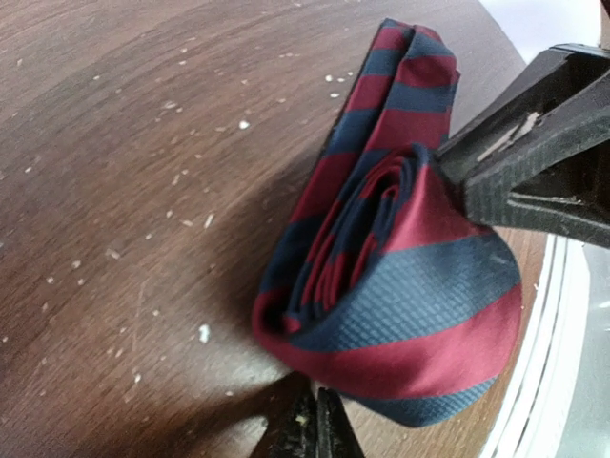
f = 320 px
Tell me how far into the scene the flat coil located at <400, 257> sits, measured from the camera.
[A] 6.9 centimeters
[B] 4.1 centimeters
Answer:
A
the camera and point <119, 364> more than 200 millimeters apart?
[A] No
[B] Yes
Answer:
A
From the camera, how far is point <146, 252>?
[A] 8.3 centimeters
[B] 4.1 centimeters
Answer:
A
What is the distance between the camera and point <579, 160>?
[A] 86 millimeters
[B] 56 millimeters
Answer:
A
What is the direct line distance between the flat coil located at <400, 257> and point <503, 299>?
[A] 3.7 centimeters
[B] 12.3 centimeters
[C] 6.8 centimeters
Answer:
A
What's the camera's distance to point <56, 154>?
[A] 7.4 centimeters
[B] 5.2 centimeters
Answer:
A
